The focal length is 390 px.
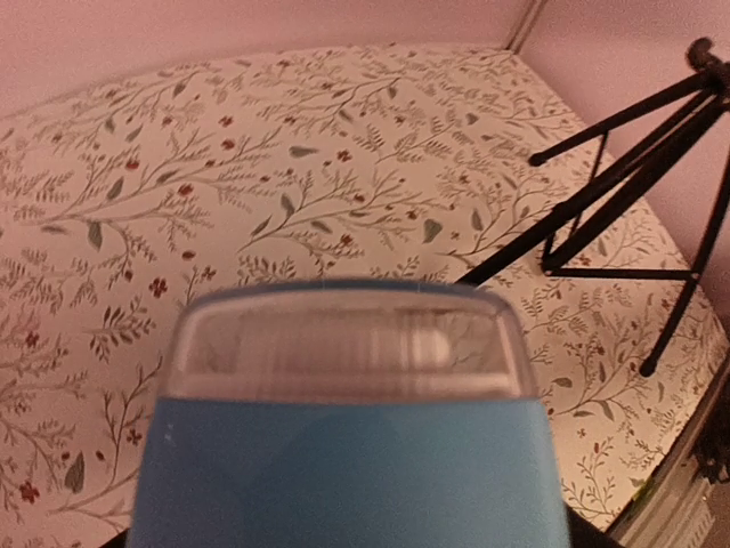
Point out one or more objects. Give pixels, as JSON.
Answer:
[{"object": "metronome", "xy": [343, 458]}]

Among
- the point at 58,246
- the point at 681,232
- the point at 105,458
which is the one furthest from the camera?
the point at 681,232

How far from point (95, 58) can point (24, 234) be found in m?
0.243

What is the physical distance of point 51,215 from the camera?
31.1cm

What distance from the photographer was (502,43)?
69.6 cm

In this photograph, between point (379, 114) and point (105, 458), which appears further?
point (379, 114)

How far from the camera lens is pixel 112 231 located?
1.050ft

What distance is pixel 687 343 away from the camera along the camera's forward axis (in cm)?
41.3

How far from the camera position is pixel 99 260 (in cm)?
30.3

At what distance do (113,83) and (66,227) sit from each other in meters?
0.235

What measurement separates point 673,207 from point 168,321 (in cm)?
76.7

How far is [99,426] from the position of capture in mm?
237

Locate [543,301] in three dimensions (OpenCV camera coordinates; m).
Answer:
(0.196, 0.036, 0.388)

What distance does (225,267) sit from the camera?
329mm

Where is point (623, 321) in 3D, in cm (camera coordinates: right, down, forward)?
(32.2, 6.5, 40.2)

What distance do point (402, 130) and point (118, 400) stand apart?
43.3 centimetres

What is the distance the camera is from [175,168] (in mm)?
372

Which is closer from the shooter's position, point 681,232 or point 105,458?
point 105,458
